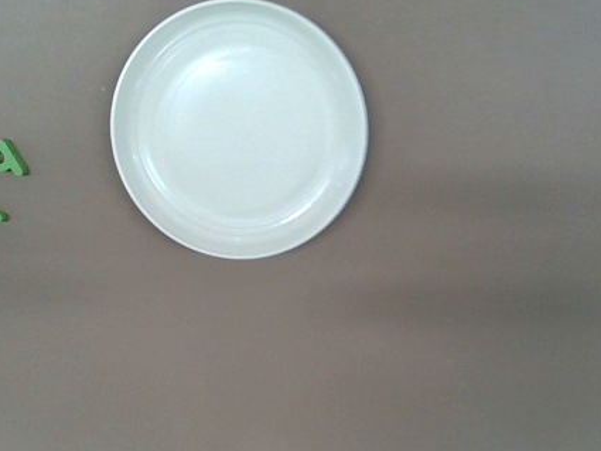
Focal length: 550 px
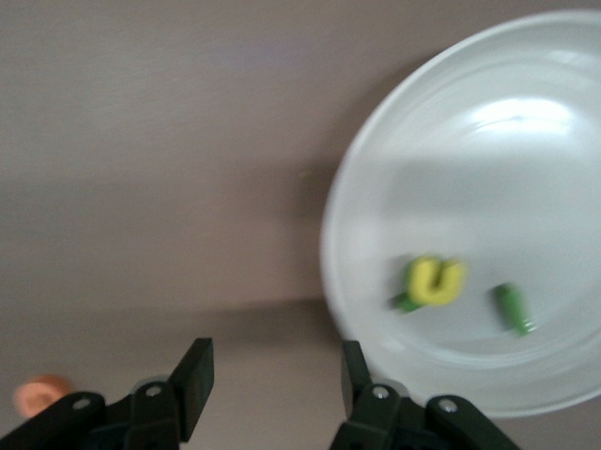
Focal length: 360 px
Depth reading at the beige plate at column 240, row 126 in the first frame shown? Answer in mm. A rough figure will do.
approximately 451 mm
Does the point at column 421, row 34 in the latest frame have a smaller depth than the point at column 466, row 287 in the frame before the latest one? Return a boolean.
true
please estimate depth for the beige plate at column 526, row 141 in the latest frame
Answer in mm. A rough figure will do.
approximately 183 mm
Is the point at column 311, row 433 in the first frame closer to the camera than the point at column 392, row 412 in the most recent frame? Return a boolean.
false
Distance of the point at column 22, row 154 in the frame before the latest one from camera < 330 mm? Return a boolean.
false
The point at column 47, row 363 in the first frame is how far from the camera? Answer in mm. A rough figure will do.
approximately 510 mm
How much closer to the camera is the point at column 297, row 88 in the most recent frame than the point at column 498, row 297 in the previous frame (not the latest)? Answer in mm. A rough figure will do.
318 mm
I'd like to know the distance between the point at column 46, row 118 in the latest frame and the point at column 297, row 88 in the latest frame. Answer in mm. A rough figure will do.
approximately 127 mm
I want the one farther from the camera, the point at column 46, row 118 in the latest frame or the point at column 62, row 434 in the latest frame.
the point at column 46, row 118 in the latest frame
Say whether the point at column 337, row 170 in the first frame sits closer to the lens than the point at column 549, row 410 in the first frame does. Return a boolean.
true
